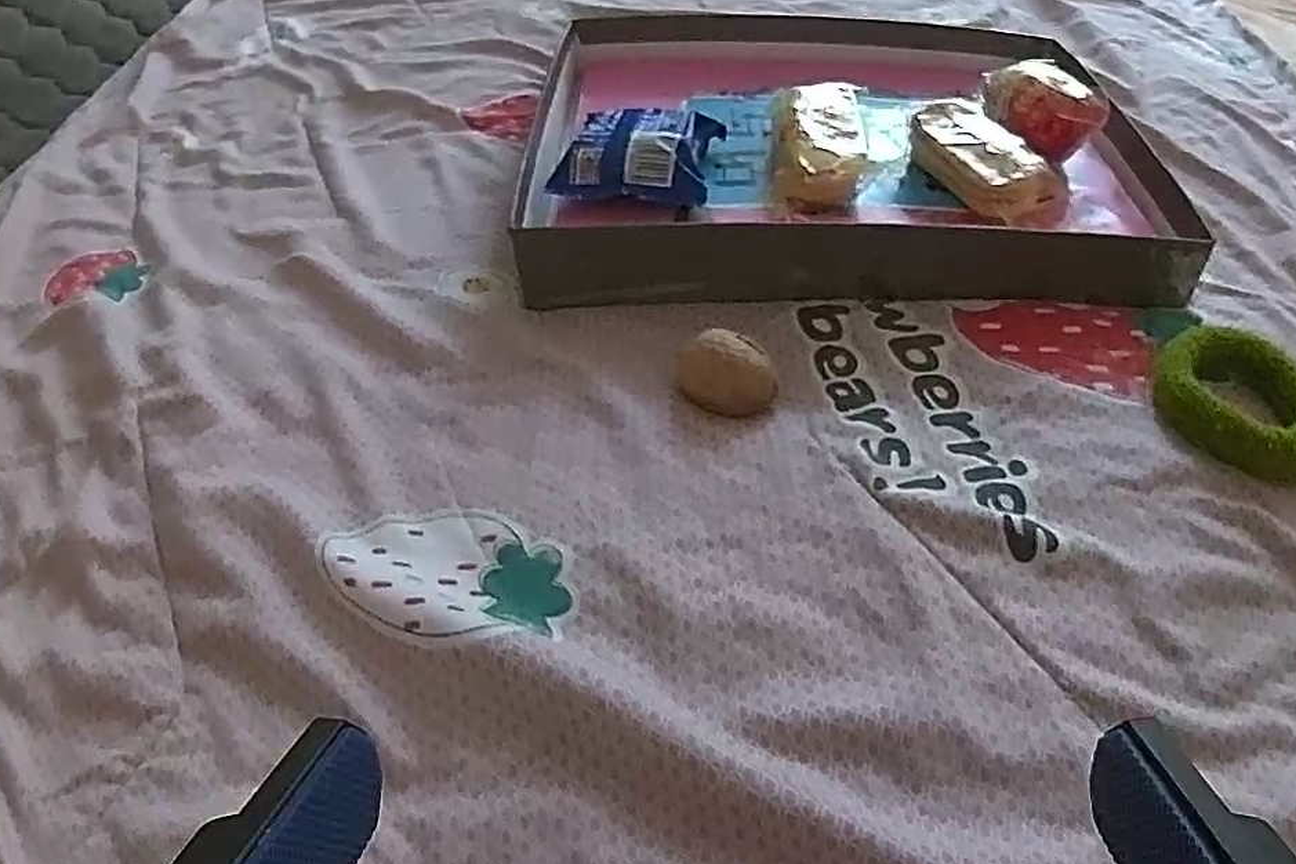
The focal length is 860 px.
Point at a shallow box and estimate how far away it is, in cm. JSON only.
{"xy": [853, 265], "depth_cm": 33.6}
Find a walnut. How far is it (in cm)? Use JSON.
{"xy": [729, 369], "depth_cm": 29.3}
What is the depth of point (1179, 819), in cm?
8.6
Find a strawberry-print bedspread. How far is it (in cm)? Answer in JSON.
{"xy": [619, 638], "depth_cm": 23.5}
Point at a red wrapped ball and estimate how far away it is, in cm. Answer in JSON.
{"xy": [1045, 104], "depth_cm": 37.7}
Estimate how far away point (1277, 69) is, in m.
0.556
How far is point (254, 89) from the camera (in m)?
0.469
